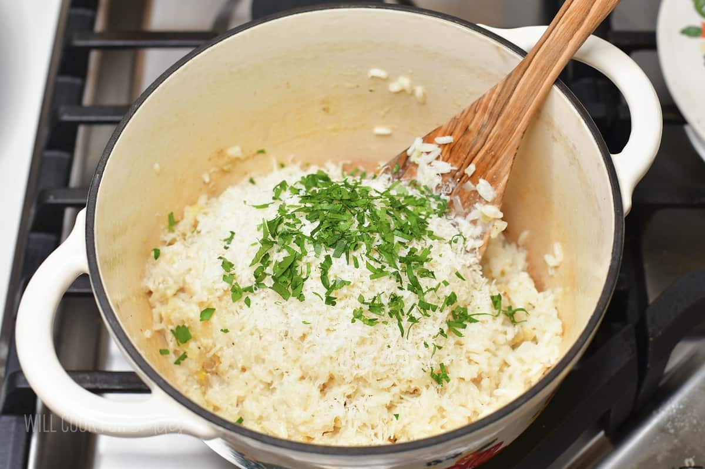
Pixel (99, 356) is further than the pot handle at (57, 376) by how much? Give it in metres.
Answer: around 0.134 meters
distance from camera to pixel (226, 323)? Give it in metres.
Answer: around 0.518 meters
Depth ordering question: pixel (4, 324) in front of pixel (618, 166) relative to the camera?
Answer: no
